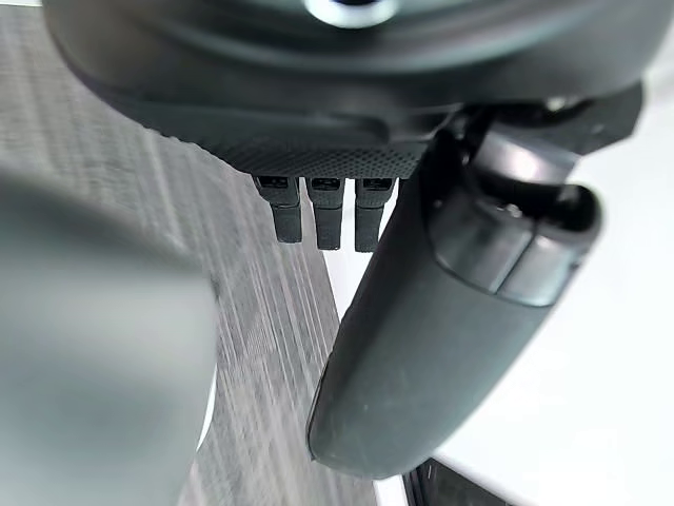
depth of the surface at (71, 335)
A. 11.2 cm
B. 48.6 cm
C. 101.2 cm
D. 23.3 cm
A
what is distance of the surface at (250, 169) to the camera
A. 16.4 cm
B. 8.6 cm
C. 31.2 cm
B
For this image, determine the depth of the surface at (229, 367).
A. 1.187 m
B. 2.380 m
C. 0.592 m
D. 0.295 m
C
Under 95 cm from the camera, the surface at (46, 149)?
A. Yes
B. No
A
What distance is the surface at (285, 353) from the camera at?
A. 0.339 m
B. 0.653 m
B
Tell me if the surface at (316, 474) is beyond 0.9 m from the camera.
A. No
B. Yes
A
